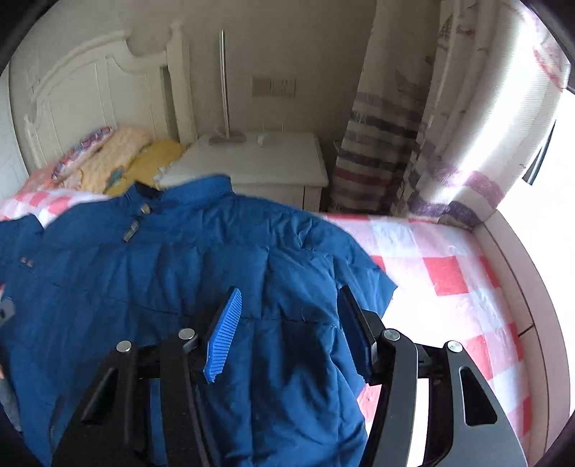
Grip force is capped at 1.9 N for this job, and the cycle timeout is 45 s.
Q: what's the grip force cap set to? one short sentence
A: The grip force cap is 1.9 N.
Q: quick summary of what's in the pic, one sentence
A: A gripper with blue-tipped fingers is in front of a bed with a dark blue cover over a pink and white patterned sheet, with a white nightstand and a curtain behind it.
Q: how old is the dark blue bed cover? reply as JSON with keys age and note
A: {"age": null, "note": "can't tell the cover's age from a photo"}
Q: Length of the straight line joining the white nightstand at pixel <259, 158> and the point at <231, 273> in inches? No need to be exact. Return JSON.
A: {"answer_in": 23}
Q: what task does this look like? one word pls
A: Bedmaking
